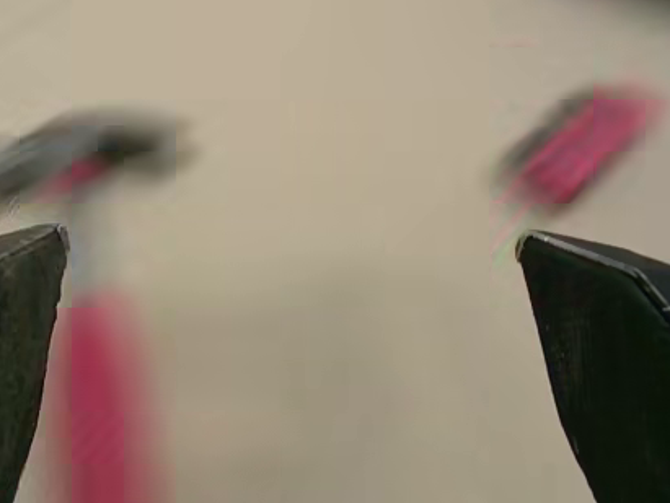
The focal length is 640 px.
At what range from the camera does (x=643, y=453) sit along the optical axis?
7.2 centimetres

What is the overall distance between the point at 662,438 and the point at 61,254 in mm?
86

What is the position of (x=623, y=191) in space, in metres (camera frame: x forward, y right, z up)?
(0.194, 0.084, 0.018)

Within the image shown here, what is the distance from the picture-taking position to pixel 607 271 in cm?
7.9

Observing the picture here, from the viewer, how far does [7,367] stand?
0.073m

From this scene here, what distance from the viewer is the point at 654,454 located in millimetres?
70

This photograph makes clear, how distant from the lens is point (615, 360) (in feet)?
0.254

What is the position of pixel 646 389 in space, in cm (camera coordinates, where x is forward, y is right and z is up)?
(7.2, 3.4, -1.5)

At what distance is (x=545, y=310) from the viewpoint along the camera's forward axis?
0.097 m

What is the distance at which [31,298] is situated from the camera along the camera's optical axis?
8.3cm

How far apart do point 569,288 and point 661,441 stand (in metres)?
0.025

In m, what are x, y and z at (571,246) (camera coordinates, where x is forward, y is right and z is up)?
(0.090, 0.032, 0.001)

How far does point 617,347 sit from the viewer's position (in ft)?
0.252

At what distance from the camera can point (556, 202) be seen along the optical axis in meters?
0.194

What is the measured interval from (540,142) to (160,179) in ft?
0.424
